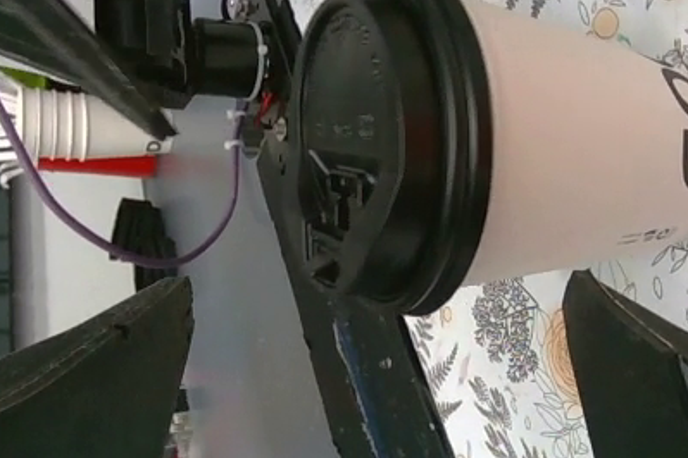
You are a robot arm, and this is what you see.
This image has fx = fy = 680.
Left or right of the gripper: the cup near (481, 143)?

Right.

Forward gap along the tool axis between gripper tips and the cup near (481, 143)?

About 0.020 meters.

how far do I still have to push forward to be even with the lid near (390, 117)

About 0.027 meters.

